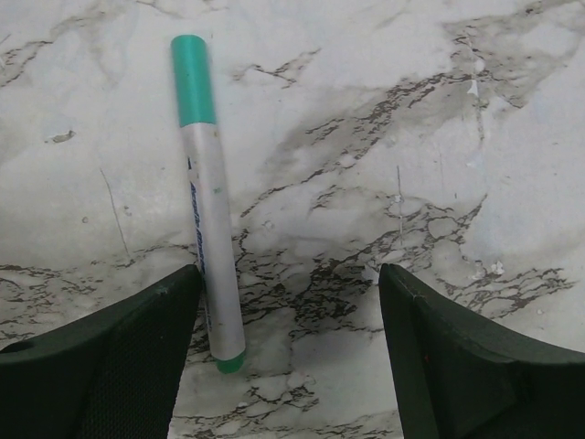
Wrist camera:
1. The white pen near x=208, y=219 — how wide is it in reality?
1.3 centimetres
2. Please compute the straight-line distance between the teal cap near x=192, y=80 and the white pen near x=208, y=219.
5.0 centimetres
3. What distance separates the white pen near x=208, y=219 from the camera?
14.6 centimetres
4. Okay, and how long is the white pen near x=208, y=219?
12.6 centimetres
